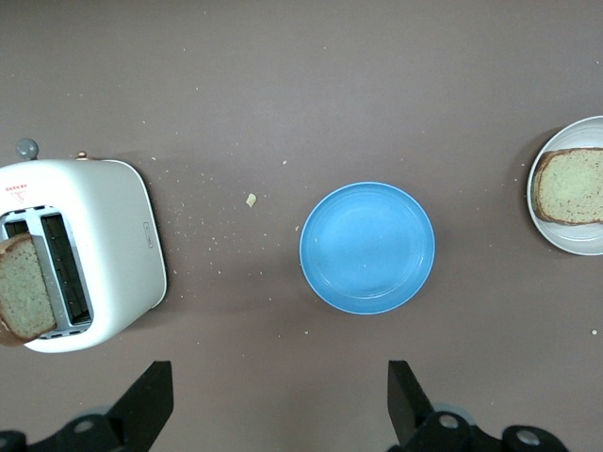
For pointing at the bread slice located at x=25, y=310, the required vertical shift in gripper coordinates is down.
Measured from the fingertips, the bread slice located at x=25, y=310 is 0.353m away.
